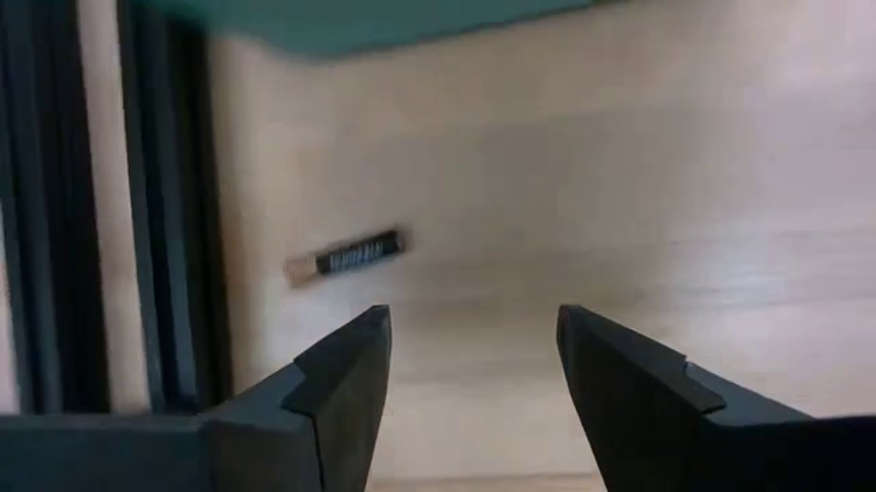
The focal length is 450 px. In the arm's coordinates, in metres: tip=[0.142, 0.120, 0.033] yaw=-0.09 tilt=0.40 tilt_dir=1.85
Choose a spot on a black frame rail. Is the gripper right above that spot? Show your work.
Black frame rail: pixel (163, 205)
Where the gripper would land: (491, 307)
Offset right in the picture: about -0.117 m
Offset up in the picture: about 0.037 m
Picture right, in the arm's axes = (cos(yaw), sin(yaw)) = (cos(-0.09), sin(-0.09)) = (0.996, -0.090)
Picture up, in the arm's axes = (-sin(yaw), cos(yaw)) = (0.090, 0.996)
Move = offset right * picture right + offset up * picture up = -0.117 * (0.996, -0.090) + 0.037 * (0.090, 0.996) = (-0.113, 0.047) m
New position = tip + move = (0.142, 0.120) + (-0.113, 0.047) = (0.029, 0.167) m
Length of the move = sqrt((-0.113)^2 + 0.047^2) = 0.122 m
Lined up (within 0.02 m)? 0.122 >= 0.02, so no
